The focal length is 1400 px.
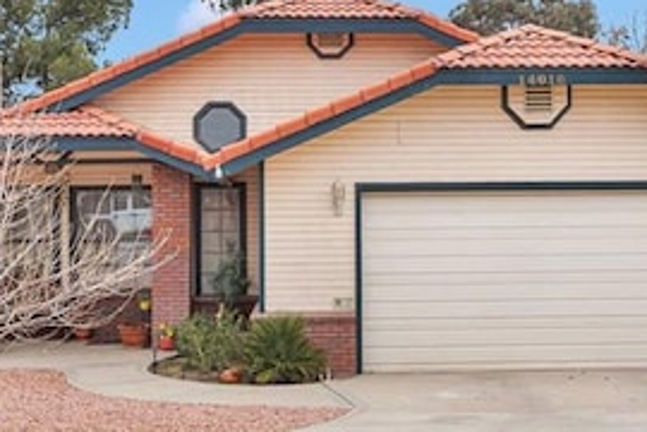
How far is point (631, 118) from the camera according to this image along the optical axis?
1672 centimetres

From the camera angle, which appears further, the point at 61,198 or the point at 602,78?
the point at 61,198

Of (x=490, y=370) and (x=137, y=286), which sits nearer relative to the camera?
(x=490, y=370)

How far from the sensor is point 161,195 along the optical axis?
1899cm

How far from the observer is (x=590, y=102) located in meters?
16.8

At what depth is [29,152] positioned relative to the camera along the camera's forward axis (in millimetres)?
15857

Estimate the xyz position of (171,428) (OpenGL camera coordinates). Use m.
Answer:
(-1.34, -1.86, -12.51)

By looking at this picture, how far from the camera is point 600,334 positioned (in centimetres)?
1677

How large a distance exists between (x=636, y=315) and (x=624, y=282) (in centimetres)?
42

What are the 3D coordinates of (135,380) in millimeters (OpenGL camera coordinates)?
(-2143, -1866, -16199)

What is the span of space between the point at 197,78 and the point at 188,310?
156 inches

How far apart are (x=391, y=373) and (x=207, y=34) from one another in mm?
6451

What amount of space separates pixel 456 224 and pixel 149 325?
544 cm

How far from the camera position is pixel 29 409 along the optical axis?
13811 mm

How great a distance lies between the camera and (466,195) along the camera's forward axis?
1679 centimetres

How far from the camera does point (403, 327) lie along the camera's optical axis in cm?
1681

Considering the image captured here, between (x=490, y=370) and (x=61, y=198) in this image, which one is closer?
(x=490, y=370)

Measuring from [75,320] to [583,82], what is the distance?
27.4 ft

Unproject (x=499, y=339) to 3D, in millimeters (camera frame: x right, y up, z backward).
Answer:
(2107, -1472, -16782)

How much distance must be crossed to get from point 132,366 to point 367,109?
4.38 metres

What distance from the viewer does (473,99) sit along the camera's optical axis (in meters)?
16.8
